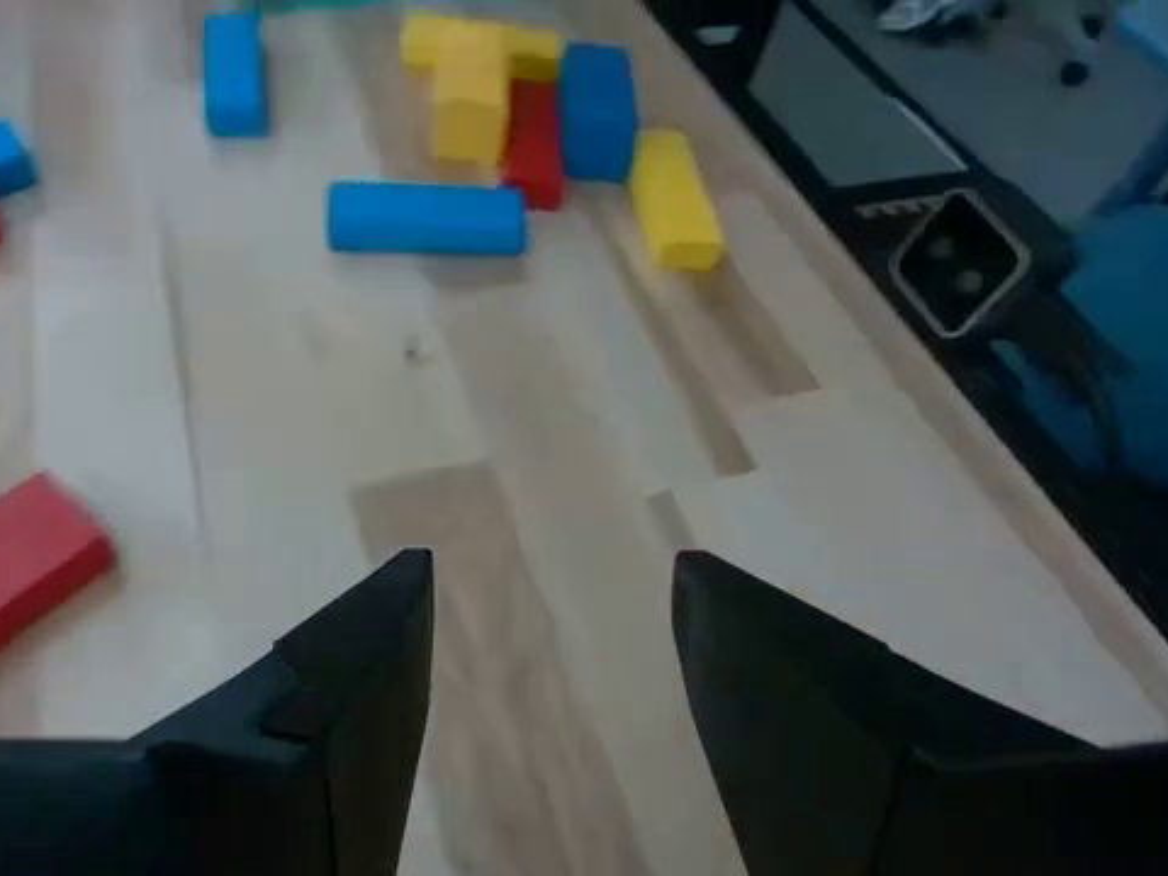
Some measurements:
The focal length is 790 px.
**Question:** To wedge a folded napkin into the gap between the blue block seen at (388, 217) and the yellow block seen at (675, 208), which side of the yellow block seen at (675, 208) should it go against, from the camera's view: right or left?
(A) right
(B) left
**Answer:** (B) left

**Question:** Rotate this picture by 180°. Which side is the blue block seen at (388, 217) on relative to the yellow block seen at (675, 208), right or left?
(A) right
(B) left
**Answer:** (A) right

